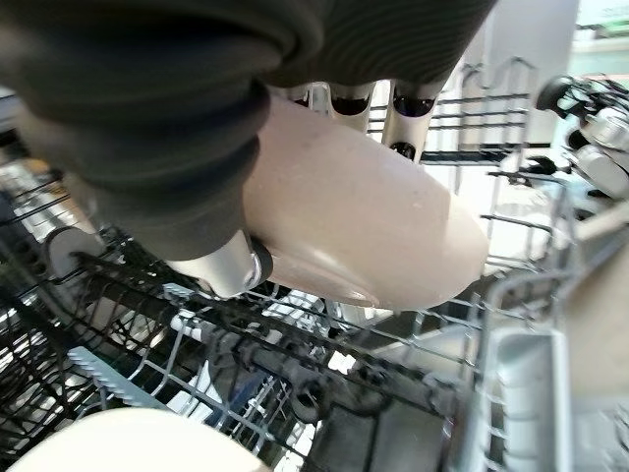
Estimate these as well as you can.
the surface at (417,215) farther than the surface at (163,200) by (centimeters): 4.5
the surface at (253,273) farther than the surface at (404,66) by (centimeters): 2.8
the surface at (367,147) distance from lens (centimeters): 10.2
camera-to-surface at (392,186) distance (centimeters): 10.4
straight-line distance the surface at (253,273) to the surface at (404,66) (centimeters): 7.8
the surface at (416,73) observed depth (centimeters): 8.7
